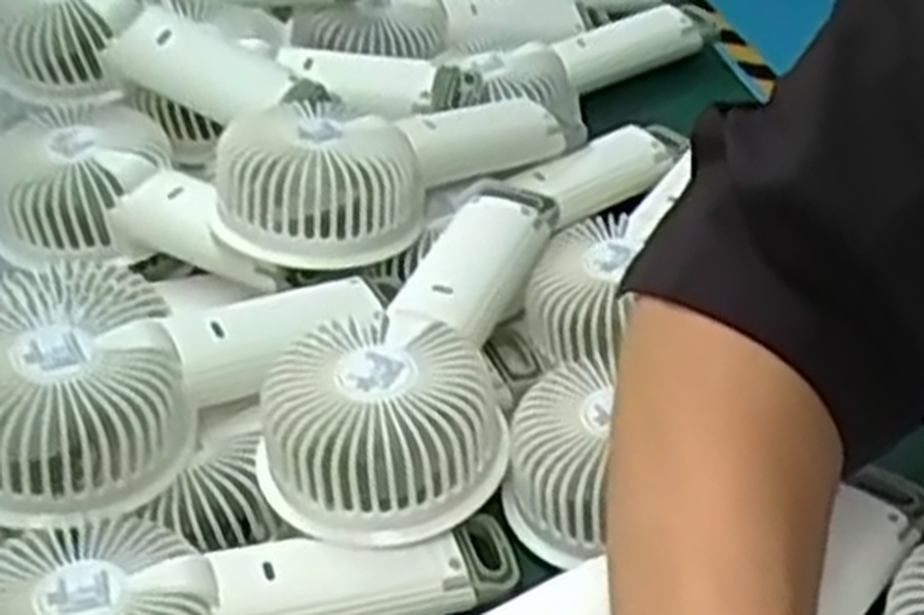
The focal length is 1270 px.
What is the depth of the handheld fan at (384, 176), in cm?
57.4
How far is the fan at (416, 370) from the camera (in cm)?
49.4
